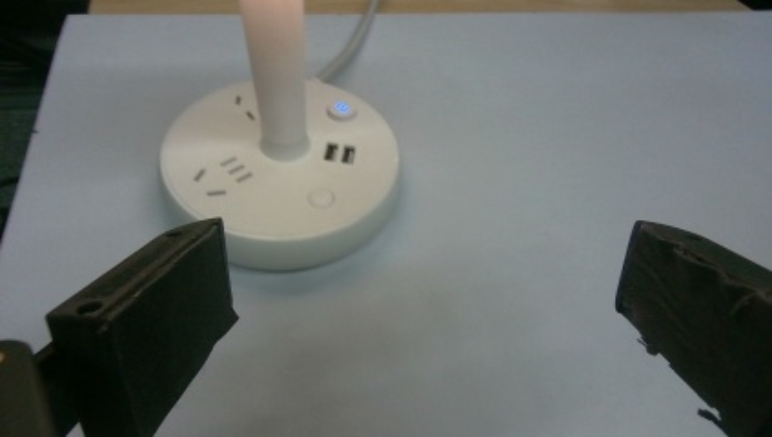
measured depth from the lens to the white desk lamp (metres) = 0.19
